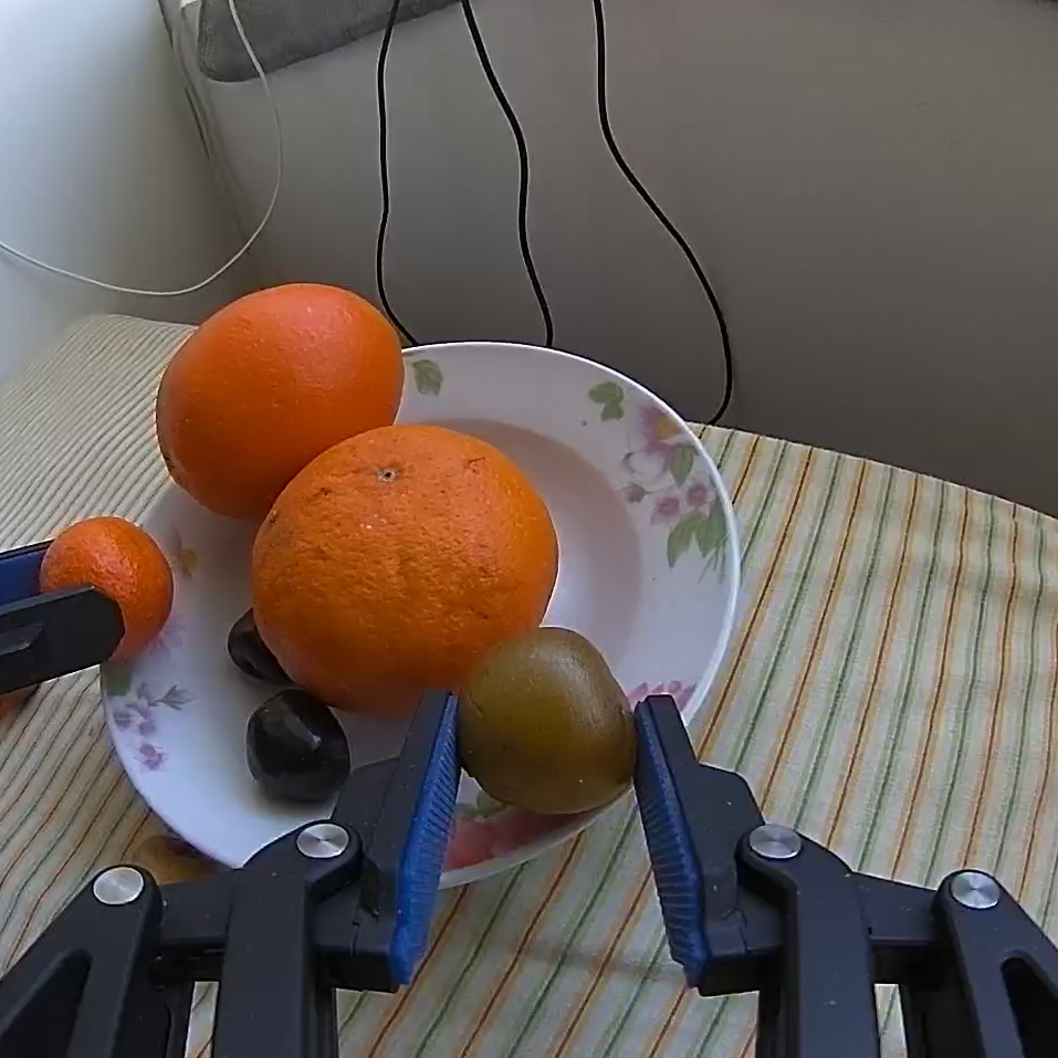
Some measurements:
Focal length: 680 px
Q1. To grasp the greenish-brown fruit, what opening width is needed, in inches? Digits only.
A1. 1.2

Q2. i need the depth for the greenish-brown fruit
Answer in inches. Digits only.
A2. 4.2

